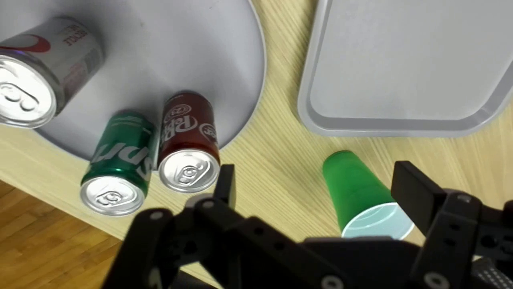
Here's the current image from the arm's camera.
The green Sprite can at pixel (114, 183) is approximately 56 mm in width.
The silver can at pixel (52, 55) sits 208 mm from the camera.
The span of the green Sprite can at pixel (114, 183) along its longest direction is 108 mm.
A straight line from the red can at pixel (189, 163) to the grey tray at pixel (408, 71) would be 284 mm long.
